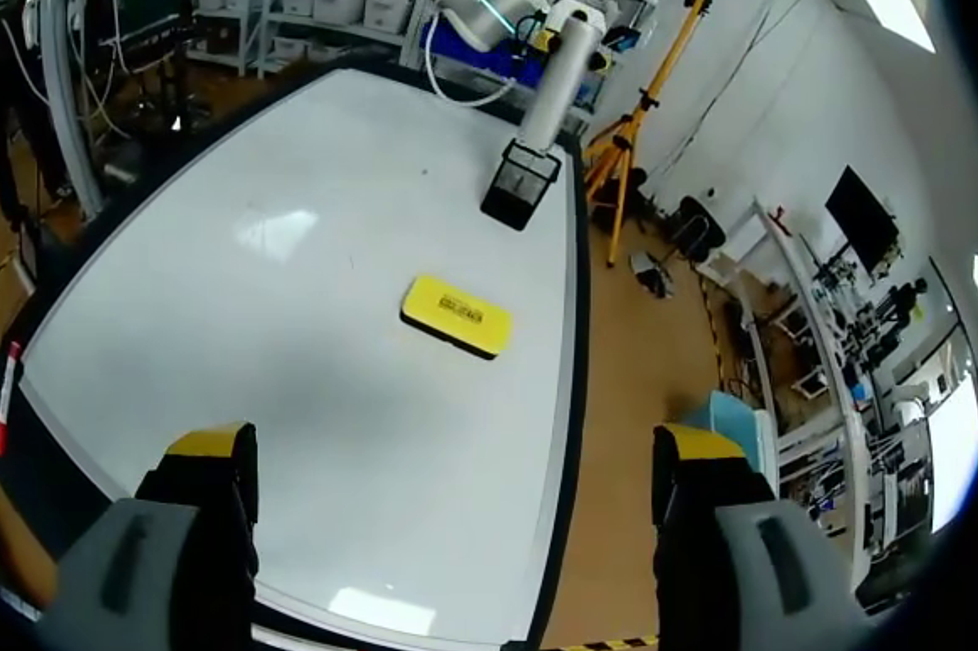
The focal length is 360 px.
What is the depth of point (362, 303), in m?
0.356
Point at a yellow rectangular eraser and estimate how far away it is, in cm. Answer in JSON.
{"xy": [440, 310], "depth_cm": 35.0}
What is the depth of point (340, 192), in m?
0.449
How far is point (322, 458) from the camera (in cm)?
24.9
